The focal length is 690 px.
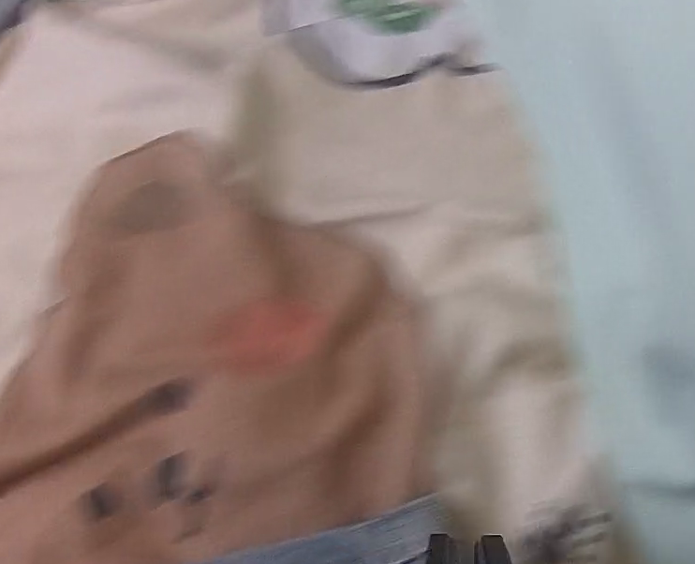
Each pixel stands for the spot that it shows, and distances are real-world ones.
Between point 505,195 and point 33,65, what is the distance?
0.234 meters

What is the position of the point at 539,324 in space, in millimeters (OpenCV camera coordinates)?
(55, 12, 195)

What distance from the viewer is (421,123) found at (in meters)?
0.243

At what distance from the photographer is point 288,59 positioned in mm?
262

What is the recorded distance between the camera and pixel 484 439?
186 millimetres

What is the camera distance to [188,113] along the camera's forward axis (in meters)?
0.255

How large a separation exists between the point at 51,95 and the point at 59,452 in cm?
16.5

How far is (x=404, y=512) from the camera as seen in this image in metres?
0.178

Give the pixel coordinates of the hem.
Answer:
(327,556)

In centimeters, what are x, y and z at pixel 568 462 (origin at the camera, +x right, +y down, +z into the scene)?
(5.9, 4.8, 17.6)

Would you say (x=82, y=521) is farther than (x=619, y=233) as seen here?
Yes

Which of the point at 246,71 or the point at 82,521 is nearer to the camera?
the point at 82,521

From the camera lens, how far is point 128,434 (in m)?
0.210

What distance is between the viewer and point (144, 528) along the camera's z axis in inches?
7.67

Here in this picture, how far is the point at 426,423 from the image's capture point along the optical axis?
189mm

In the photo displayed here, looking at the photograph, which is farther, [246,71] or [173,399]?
[246,71]

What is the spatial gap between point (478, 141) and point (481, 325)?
0.071 m
